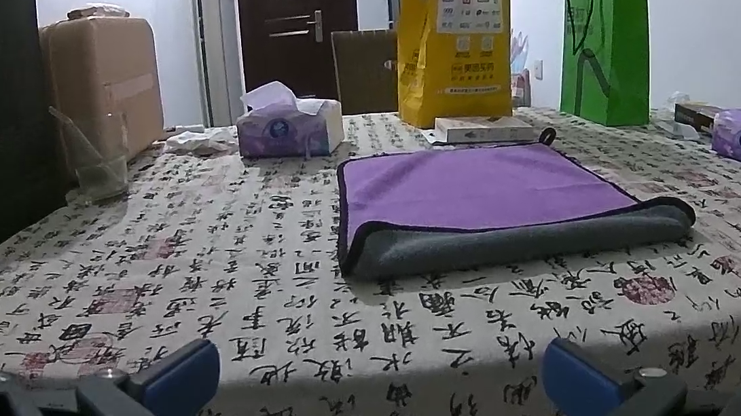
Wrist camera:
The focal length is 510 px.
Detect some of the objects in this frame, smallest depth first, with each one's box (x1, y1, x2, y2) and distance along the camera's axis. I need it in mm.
1. purple mat: [338, 143, 694, 278], 461 mm
2. brown cardboard box: [41, 16, 164, 157], 584 mm
3. purple tissue pack: [236, 82, 344, 158], 682 mm
4. white box: [435, 117, 539, 144], 710 mm
5. brown chair: [332, 30, 398, 115], 1485 mm

